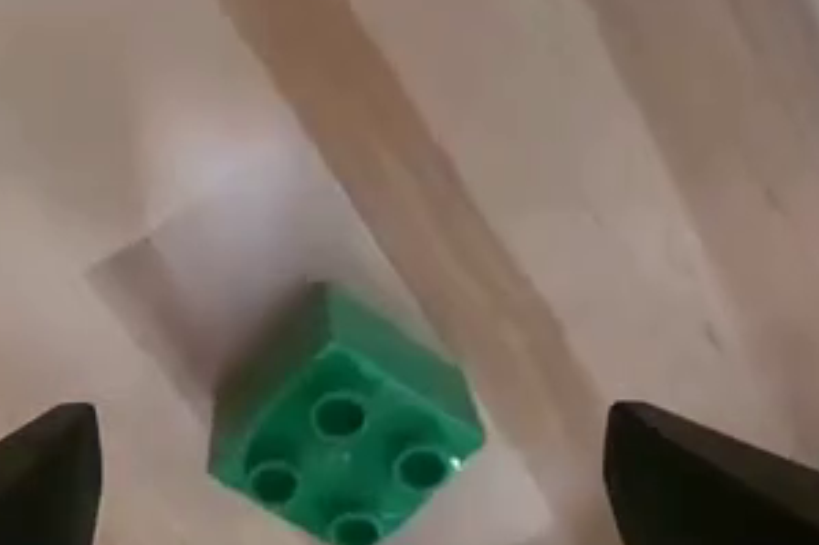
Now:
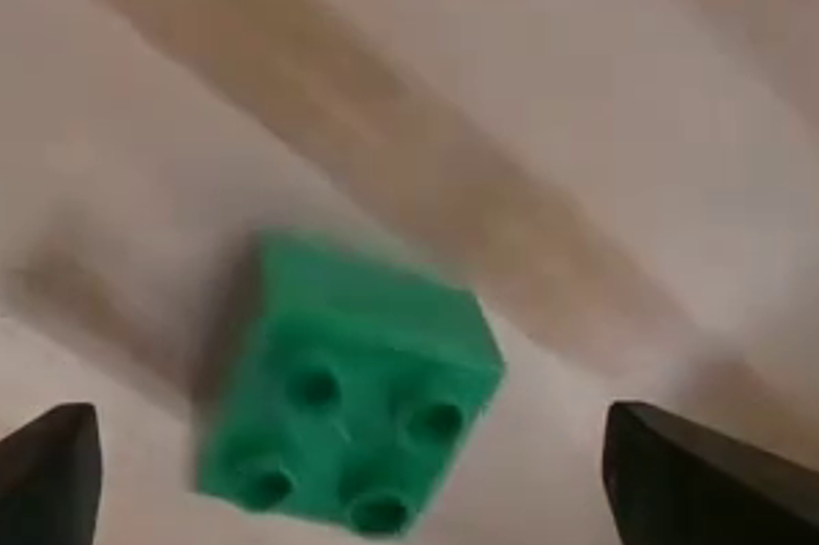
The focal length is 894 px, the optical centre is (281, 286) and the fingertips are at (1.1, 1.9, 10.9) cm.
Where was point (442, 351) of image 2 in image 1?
[440, 411]
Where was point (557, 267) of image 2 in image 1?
[534, 374]
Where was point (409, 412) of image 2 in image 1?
[406, 453]
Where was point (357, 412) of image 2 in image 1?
[362, 444]
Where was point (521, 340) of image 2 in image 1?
[490, 424]
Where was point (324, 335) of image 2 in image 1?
[355, 375]
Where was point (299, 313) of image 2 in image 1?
[341, 353]
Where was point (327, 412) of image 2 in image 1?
[340, 438]
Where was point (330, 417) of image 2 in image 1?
[340, 443]
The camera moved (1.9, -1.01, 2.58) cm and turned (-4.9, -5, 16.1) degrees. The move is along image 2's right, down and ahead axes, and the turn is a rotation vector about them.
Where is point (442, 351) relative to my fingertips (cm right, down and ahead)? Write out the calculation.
In image 1: (440, 411)
Lens distortion: small
Corrected for the turn = (440, 411) rotated by (4.9, 5, -16.1) degrees = (538, 276)
Shift in x = 538 − 442 = 96 px
Pixels from centre = 538 − 281 = 257 px
Depth = (focal length × move right − pixels from centre × move ahead) / shift = (894 × 1.9 − 257 × 2.58) / 96 = (1698.6 − 663.06) / 96 = 1035.54 / 96 = 10.8 cm
Right of the camera = (x − centre x) × depth / focal length = (442 − 281) × 10.8 / 894 = 1.9 cm
Down from the camera = (y − centre y) × depth / focal length = (351 − 286) × 10.8 / 894 = 0.8 cm
From the fingertips = (right, down, depth) − fingertips = (1.9, 0.8, 10.8) − (1.1, 1.9, 10.9) = (0.8, -1.1, -0.1) cm
Between the fingers? maybe
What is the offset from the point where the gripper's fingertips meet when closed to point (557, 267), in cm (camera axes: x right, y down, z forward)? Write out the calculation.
In image 1: (534, 374)
Lens distortion: small
Corrected for the turn = (534, 374) rotated by (4.9, 5, -16.1) degrees = (624, 213)
Shift in x = 624 − 557 = 67 px
Pixels from centre = 624 − 281 = 343 px
Depth = (focal length × move right − pixels from centre × move ahead) / shift = (894 × 1.9 − 343 × 2.58) / 67 = (1698.6 − 884.94) / 67 = 813.66 / 67 = 12.1 cm
Right of the camera = (x − centre x) × depth / focal length = (557 − 281) × 12.1 / 894 = 3.7 cm
Down from the camera = (y − centre y) × depth / focal length = (267 − 286) × 12.1 / 894 = -0.3 cm
From the fingertips = (right, down, depth) − fingertips = (3.7, -0.3, 12.1) − (1.1, 1.9, 10.9) = (2.6, -2.2, 1.2) cm
Between the fingers? no
